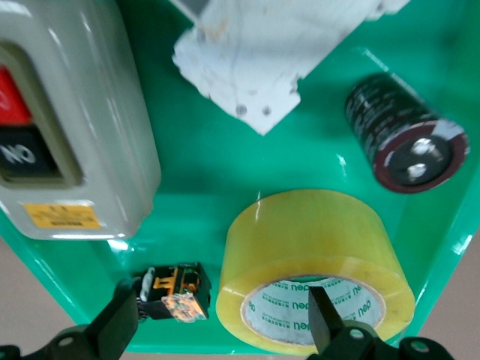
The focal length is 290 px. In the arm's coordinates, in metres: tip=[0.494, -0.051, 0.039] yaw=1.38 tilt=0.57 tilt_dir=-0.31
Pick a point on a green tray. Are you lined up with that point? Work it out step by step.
Green tray: pixel (219, 166)
Where the gripper would land: (224, 293)
Offset right in the picture ≈ -0.003 m
Offset up in the picture ≈ 0.059 m
Picture right, in the arm's axes = (cos(yaw), sin(yaw)) = (cos(1.38), sin(1.38)) = (0.190, 0.982)
Picture up, in the arm's axes = (-sin(yaw), cos(yaw)) = (-0.982, 0.190)
Move = offset right × picture right + offset up × picture up = -0.003 × (0.190, 0.982) + 0.059 × (-0.982, 0.190) = (-0.059, 0.008) m
Goal = tip + move = (0.494, -0.051) + (-0.059, 0.008) = (0.435, -0.043) m
Distance to move = √((-0.059)² + 0.008²) = 0.060 m
Lined up (within 0.02 m)? 0.060 ≥ 0.02, so no
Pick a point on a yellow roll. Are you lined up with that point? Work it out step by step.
Yellow roll: pixel (295, 240)
Where the gripper would land: (224, 293)
Offset right in the picture ≈ 0.038 m
Offset up in the picture ≈ 0.038 m
Picture right, in the arm's axes = (cos(yaw), sin(yaw)) = (cos(1.38), sin(1.38)) = (0.190, 0.982)
Picture up, in the arm's axes = (-sin(yaw), cos(yaw)) = (-0.982, 0.190)
Move = offset right × picture right + offset up × picture up = 0.038 × (0.190, 0.982) + 0.038 × (-0.982, 0.190) = (-0.030, 0.045) m
Goal = tip + move = (0.494, -0.051) + (-0.030, 0.045) = (0.464, -0.006) m
Distance to move = √((-0.030)² + 0.045²) = 0.054 m
Lined up (within 0.02 m)? 0.054 ≥ 0.02, so no
